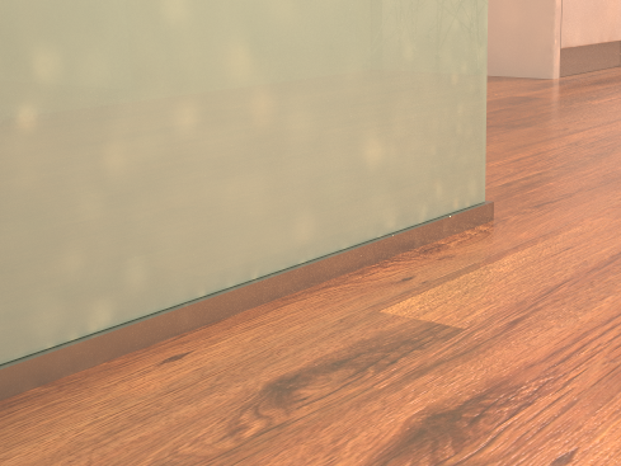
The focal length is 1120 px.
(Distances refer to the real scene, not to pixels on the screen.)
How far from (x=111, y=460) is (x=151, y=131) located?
35 centimetres

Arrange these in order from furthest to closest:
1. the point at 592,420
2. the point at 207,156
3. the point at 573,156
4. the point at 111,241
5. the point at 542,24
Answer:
the point at 542,24 → the point at 573,156 → the point at 207,156 → the point at 111,241 → the point at 592,420

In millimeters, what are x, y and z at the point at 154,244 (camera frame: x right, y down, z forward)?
(-150, 11, 1091)

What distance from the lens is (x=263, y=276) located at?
4.02 ft

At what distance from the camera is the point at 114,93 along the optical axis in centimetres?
103

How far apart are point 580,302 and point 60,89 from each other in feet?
1.90

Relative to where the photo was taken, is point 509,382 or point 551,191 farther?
point 551,191

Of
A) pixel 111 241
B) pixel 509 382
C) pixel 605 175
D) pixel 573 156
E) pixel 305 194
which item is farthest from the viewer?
pixel 573 156

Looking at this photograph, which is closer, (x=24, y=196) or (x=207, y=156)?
(x=24, y=196)

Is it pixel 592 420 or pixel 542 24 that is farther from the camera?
pixel 542 24

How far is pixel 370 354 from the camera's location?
41.1 inches

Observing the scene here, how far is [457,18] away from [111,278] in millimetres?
645

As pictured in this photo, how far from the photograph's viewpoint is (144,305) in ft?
3.57

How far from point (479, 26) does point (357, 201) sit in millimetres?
339

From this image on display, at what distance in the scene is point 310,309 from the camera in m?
1.19

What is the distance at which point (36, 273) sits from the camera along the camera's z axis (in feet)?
3.23

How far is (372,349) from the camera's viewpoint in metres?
1.06

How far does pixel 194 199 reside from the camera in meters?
1.13

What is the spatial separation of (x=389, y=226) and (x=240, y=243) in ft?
0.90

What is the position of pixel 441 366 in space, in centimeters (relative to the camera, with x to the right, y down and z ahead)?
(12, 12, 101)

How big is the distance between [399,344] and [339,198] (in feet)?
0.94

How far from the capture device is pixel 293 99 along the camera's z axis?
1.23 metres

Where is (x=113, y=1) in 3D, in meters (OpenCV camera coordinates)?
(-0.17, -0.20, 1.02)
